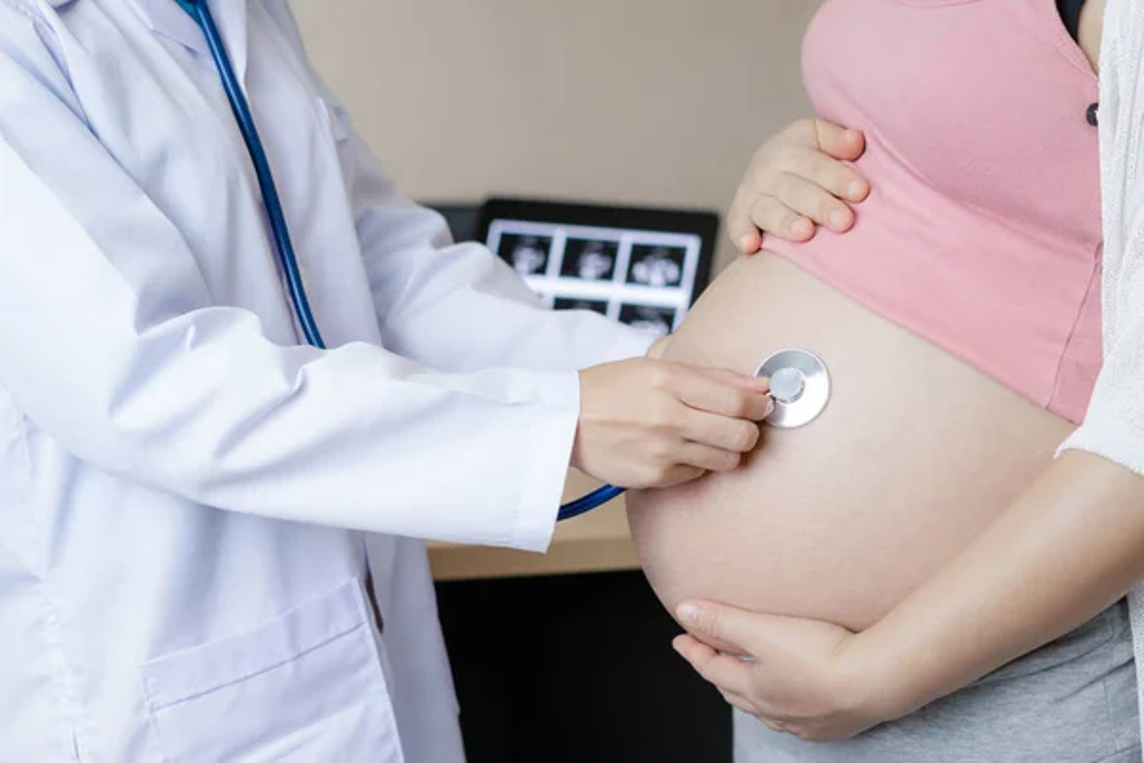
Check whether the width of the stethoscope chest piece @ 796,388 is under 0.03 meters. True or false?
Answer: False.
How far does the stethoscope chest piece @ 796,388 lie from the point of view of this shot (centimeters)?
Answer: 127 centimeters.
